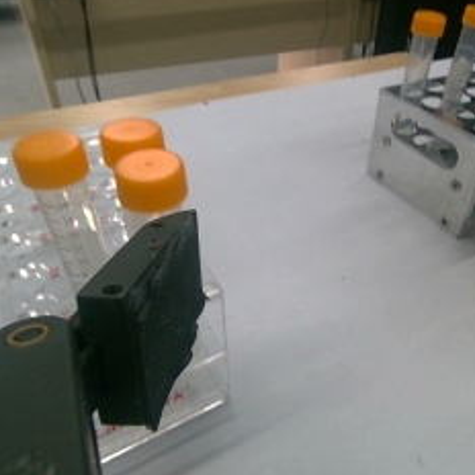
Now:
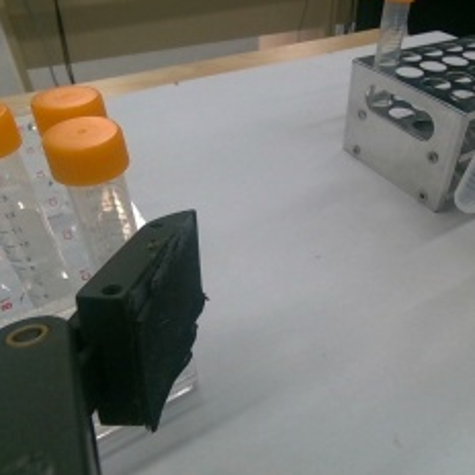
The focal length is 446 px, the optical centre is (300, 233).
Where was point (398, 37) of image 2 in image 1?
[424, 68]
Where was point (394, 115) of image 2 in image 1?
[417, 142]
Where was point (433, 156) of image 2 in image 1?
[456, 184]
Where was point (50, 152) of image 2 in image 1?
[120, 182]
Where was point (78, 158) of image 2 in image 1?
[147, 189]
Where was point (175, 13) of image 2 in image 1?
[198, 29]
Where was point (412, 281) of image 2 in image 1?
[434, 305]
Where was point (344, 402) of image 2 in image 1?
[369, 421]
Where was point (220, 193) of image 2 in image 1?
[248, 212]
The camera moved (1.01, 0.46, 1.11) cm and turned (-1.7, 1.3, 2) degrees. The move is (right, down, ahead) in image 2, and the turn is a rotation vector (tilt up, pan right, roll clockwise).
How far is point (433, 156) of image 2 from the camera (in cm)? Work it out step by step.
Match in image 1: (456, 184)
Lens distortion: small
With the camera's turn undone = (456, 184) rotated by (1.7, -1.3, -2) degrees = (443, 166)
Shift in x = 443 - 433 = 10 px
Pixels from centre = 443 - 300 = 143 px
Depth = (focal length × move right - pixels from centre × move ahead) / shift = (446 × 1.01 - 143 × 1.11) / 10 = (450.46 - 158.73) / 10 = 291.73 / 10 = 29.2 cm
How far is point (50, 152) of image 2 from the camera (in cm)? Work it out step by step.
Match in image 1: (120, 182)
Lens distortion: small
With the camera's turn undone = (120, 182) rotated by (1.7, -1.3, -2) degrees = (106, 175)
Shift in x = 106 - 50 = 56 px
Pixels from centre = 106 - 300 = -194 px
Depth = (focal length × move right - pixels from centre × move ahead) / shift = (446 × 1.01 - (-194) × 1.11) / 56 = (450.46 - (-215.34)) / 56 = 665.8 / 56 = 11.9 cm
